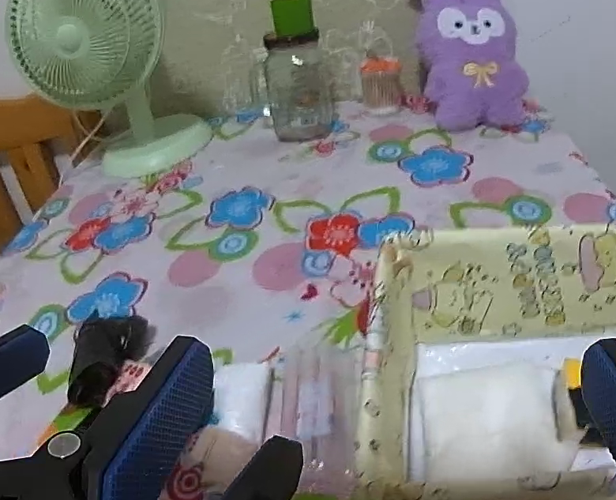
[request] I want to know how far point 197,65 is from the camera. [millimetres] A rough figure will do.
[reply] 716 mm
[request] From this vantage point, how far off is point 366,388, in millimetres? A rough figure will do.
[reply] 192 mm
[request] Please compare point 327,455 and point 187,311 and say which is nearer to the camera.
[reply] point 327,455
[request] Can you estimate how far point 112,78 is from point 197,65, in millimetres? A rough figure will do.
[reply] 220 mm
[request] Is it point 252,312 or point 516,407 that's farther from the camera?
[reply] point 252,312
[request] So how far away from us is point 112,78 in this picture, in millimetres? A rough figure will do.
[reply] 523 mm
